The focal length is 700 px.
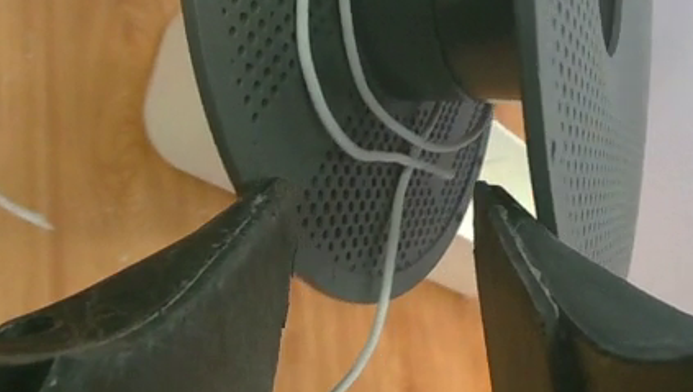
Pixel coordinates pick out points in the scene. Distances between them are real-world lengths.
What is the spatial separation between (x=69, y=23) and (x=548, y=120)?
297 mm

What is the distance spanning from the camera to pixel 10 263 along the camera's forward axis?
318mm

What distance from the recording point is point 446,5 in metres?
0.168

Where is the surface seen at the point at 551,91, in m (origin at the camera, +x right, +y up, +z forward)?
(0.038, 0.020, 0.127)

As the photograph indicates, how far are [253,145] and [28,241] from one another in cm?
21.3

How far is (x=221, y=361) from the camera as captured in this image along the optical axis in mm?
100

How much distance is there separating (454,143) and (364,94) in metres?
0.048

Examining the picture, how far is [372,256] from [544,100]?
0.083 metres

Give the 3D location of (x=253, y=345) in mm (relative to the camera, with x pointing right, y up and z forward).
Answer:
(-14, -23, 116)

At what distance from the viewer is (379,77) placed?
187 millimetres

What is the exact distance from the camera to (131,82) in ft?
1.236

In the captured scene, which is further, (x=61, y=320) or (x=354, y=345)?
(x=354, y=345)

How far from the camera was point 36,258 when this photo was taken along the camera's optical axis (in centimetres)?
32.7

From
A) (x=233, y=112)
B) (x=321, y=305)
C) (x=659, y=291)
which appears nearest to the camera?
(x=233, y=112)

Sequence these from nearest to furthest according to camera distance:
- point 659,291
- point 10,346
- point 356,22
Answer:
point 10,346
point 356,22
point 659,291

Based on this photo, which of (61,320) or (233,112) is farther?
(233,112)

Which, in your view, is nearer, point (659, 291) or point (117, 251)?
point (117, 251)

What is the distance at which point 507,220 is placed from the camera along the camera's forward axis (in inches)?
4.59

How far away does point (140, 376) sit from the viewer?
73 millimetres

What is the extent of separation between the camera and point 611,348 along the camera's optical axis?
6.0 centimetres

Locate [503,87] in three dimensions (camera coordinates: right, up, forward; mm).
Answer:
(41, 28, 178)

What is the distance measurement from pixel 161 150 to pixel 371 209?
0.689 feet

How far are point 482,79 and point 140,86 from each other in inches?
9.88
